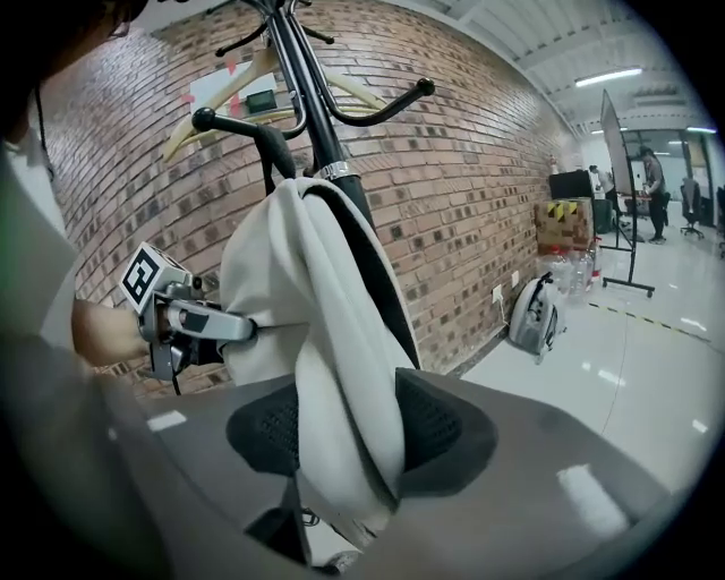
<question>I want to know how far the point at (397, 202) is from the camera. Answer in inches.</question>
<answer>The depth is 21.2 in.</answer>
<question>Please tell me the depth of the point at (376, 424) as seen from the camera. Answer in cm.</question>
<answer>7.0 cm or so.</answer>
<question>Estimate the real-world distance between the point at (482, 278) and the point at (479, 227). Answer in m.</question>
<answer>approx 0.253 m</answer>
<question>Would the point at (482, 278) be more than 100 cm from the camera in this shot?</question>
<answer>Nope.</answer>
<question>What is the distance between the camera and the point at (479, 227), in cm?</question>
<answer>It's roughly 69.3 cm from the lens.</answer>
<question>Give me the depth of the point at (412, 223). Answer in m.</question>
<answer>About 0.574 m from the camera.</answer>
